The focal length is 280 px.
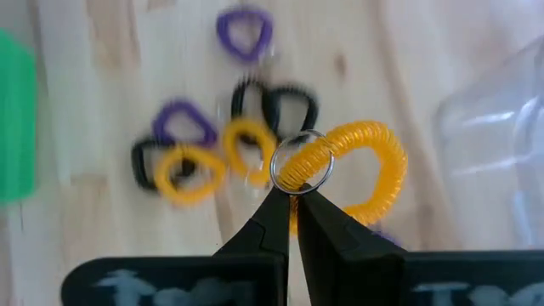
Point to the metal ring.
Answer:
(299, 161)

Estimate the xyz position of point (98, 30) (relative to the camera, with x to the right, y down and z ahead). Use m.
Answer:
(-0.157, -0.110, 0.249)

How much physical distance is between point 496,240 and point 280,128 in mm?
198

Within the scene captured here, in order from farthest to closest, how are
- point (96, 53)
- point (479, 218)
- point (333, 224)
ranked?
point (96, 53)
point (479, 218)
point (333, 224)

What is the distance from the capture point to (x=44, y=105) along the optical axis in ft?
0.80

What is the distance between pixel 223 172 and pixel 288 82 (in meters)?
0.10

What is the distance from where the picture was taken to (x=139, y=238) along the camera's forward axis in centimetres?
22.9

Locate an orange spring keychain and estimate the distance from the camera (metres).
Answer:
(370, 166), 0.231 metres

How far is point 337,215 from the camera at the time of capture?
0.08 meters

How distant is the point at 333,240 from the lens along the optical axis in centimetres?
6.3

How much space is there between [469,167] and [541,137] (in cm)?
6.6

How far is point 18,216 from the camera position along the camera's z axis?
9.18 inches

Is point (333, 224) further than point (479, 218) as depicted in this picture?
No

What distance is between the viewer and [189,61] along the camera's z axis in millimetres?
244

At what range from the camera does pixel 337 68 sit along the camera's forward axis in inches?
9.46

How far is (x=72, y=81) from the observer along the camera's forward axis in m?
0.24

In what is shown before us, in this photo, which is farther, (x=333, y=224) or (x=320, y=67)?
(x=320, y=67)

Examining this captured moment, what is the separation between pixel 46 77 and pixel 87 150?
0.255 feet

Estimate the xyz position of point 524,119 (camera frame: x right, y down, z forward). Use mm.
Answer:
(215, -27, 232)
